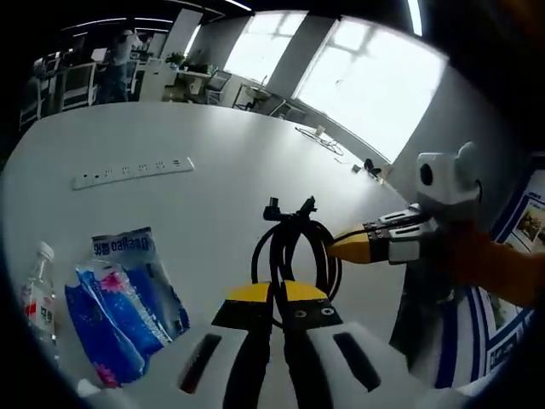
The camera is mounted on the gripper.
1. Quick one: depth of pixel x=375, y=310 in feet?
~1 foot
2. What's the distance from my viewpoint to pixel x=218, y=90 in feet?
~8 feet
3. whats closer to the camera pixel x=146, y=93 or pixel x=156, y=255
Pixel x=156, y=255
4. Depth reading at pixel x=301, y=118 in feet?
~8 feet
